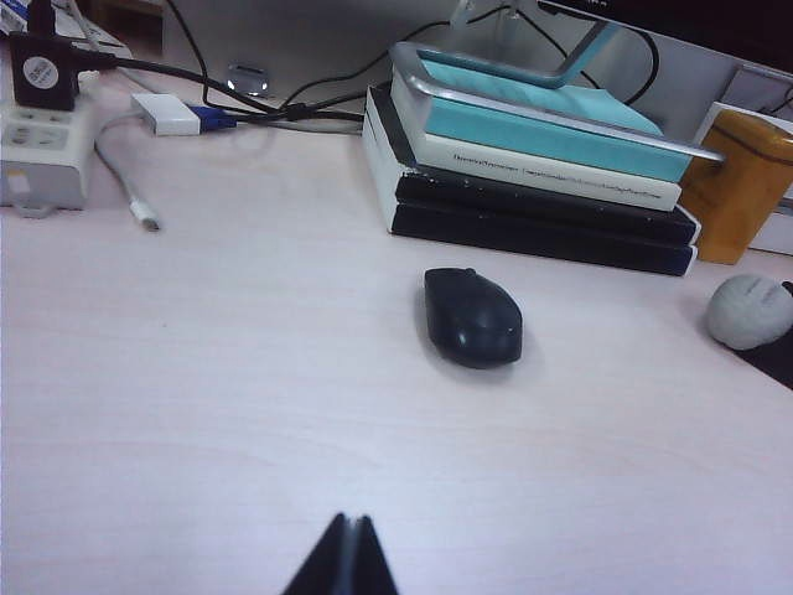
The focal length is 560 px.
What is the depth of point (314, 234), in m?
0.426
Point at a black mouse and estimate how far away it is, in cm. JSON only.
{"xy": [471, 316], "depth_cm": 33.7}
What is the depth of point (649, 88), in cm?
71.1
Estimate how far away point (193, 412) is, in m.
0.267
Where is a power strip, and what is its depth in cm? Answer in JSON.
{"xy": [43, 149], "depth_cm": 35.4}
